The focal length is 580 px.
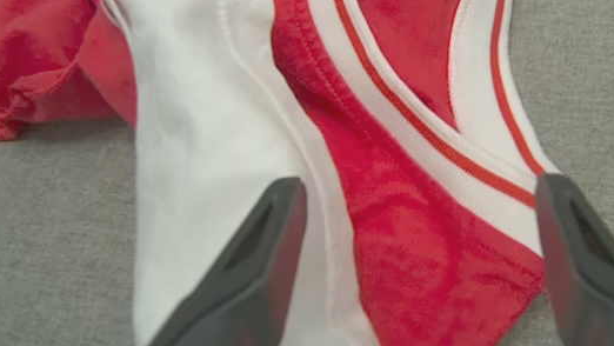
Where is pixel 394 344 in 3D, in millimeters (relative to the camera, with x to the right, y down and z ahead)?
(23, 45, 152)

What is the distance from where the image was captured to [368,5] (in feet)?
0.630

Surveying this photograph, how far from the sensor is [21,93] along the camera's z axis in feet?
0.700

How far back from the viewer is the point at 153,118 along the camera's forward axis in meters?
0.149

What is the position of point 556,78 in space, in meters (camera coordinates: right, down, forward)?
(0.086, -0.032, 0.189)

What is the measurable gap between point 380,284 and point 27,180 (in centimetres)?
14.0

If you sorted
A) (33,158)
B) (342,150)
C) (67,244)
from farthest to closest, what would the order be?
(33,158), (67,244), (342,150)

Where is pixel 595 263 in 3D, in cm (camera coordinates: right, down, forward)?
(4.3, 1.4, 8.3)

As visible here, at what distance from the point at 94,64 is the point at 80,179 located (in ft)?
0.143

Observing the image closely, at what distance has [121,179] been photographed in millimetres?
214

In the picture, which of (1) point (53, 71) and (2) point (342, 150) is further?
(1) point (53, 71)

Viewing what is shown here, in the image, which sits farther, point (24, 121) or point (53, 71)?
point (24, 121)

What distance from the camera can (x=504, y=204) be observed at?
15.9cm

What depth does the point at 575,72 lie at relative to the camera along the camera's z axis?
0.188 metres

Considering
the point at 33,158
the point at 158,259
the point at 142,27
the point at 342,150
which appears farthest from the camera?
the point at 33,158

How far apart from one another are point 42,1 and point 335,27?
0.154m

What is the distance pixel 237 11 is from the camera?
0.167 meters

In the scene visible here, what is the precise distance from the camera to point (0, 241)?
21.4 cm

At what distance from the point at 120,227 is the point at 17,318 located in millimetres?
40

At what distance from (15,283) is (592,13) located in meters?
0.221

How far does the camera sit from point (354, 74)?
0.180 m

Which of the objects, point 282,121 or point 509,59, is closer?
point 282,121

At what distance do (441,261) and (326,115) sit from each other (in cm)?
6.2
